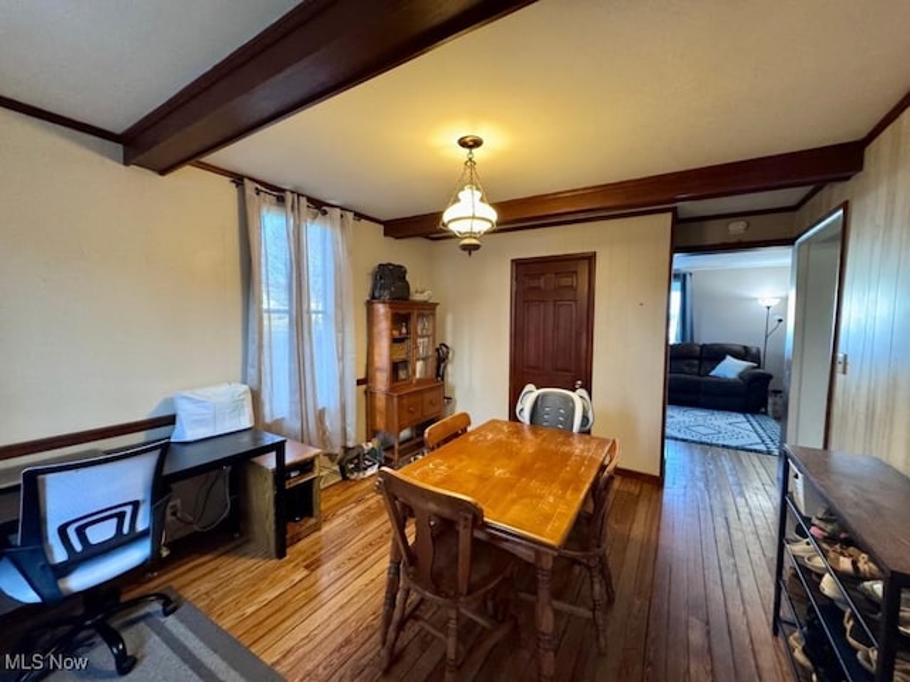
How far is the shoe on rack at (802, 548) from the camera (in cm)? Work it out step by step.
Edge pixels: (787, 548), (815, 548)
True size ≈ 11.7 cm
Apparent size = 815 − 787 = 28 px
Focal length ≈ 380 px
Depth = focal length × true size / apparent size = 380 × 11.7 / 28 = 158.8 cm
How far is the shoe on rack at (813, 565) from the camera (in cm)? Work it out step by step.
Edge pixels: (797, 554), (825, 573)
True size ≈ 13.2 cm
Apparent size = √((825 − 797)² + (573 − 554)²) = 34 px
Depth = focal length × true size / apparent size = 380 × 13.2 / 34 = 147.5 cm
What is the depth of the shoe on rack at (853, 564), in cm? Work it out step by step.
Edge pixels: (825, 555), (879, 568)
True size ≈ 18.0 cm
Apparent size = √((879 − 825)² + (568 − 555)²) = 56 px
Depth = focal length × true size / apparent size = 380 × 18.0 / 56 = 122.1 cm
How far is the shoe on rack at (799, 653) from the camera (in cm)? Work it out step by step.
Edge pixels: (794, 631), (807, 670)
True size ≈ 16.8 cm
Apparent size = √((807 − 794)² + (670 − 631)²) = 41 px
Depth = focal length × true size / apparent size = 380 × 16.8 / 41 = 155.7 cm
